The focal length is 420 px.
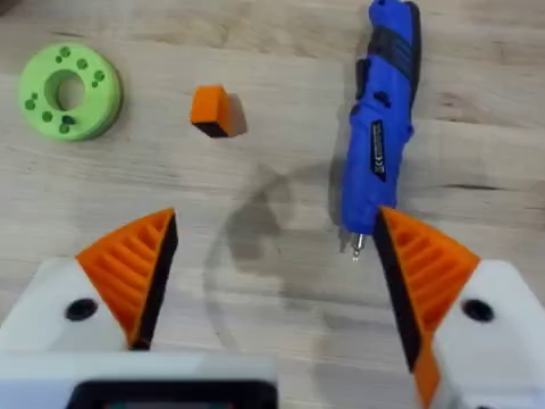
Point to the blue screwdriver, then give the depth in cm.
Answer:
[378,125], 34.7 cm

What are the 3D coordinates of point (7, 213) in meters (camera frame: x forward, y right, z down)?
(0.399, -0.256, 0.008)

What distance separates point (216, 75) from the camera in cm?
39.1

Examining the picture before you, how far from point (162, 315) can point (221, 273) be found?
70mm

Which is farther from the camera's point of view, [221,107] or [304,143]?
[304,143]

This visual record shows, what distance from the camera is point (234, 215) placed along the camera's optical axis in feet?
1.292

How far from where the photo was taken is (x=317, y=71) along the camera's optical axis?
388 millimetres

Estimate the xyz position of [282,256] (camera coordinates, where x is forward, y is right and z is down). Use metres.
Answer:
(0.394, 0.009, 0.049)

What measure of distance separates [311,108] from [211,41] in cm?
11.4

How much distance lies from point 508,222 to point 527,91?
12.2 cm

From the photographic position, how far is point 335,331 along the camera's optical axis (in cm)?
39.4

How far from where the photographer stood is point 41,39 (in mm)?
394

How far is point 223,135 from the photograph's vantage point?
36.7 centimetres

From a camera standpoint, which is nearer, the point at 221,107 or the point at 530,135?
the point at 221,107

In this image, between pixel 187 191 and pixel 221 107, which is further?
pixel 187 191

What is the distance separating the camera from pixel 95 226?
39.7cm

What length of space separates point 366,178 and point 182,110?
0.600ft

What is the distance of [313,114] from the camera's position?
15.33 inches
